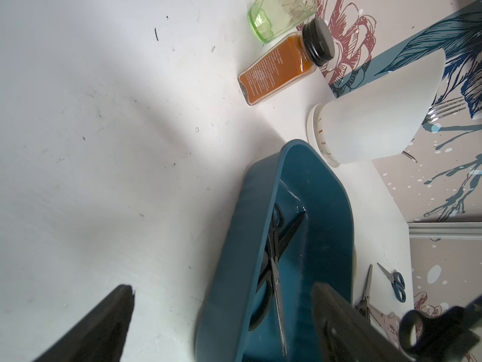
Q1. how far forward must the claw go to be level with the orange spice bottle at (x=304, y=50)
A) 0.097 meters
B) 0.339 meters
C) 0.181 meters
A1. C) 0.181 meters

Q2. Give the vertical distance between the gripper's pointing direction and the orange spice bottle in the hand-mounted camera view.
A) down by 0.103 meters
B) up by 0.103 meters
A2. B) up by 0.103 meters

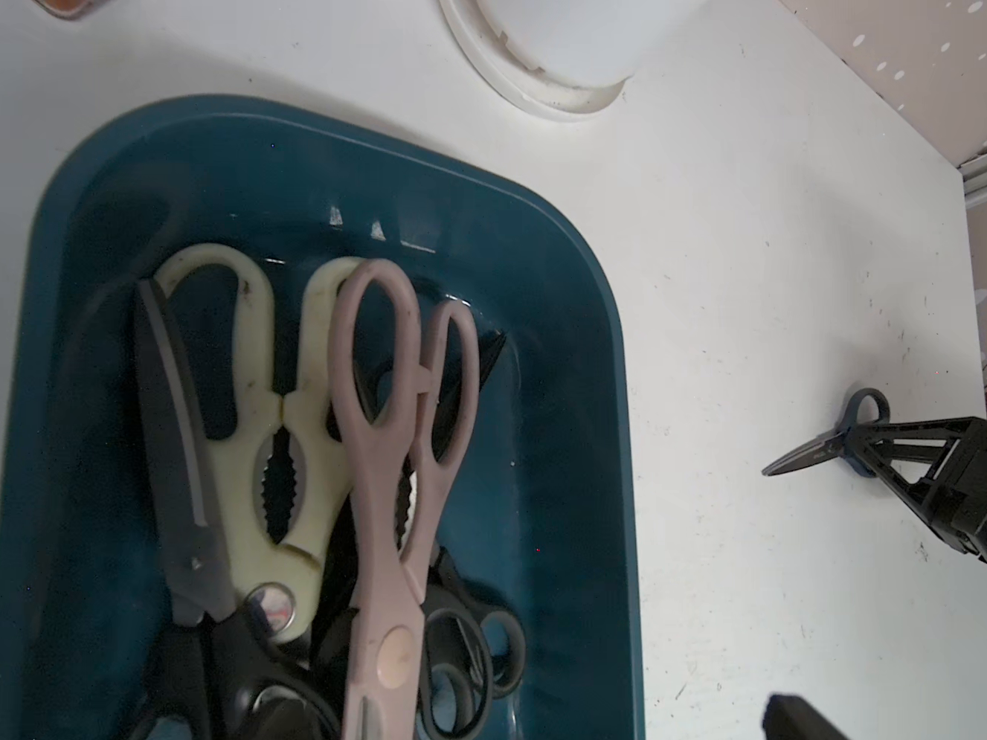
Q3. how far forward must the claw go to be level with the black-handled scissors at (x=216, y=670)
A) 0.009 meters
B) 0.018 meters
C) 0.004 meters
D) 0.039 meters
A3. D) 0.039 meters

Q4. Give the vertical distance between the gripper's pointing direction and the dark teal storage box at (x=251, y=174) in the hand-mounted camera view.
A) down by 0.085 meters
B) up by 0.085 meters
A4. B) up by 0.085 meters

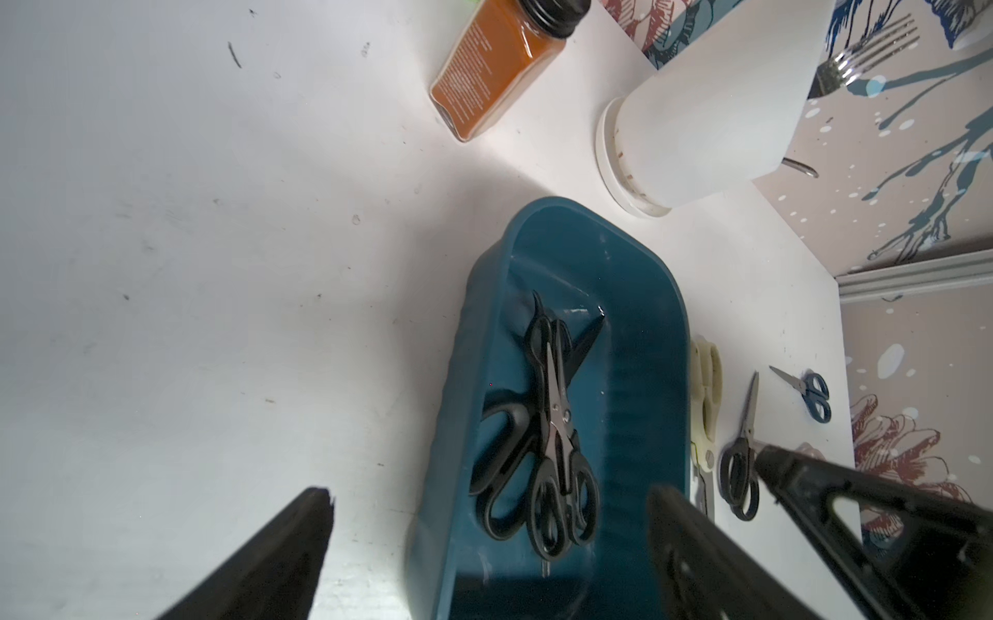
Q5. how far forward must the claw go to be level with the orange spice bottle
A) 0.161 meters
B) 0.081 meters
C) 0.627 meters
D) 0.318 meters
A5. A) 0.161 meters

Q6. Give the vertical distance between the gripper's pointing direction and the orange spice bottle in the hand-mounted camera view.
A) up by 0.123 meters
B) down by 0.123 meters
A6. A) up by 0.123 meters

